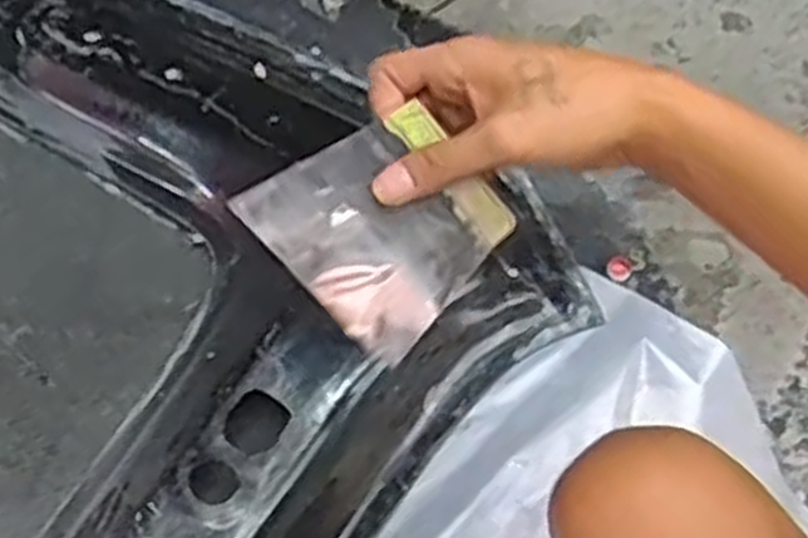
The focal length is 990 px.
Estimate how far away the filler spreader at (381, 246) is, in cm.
48.3
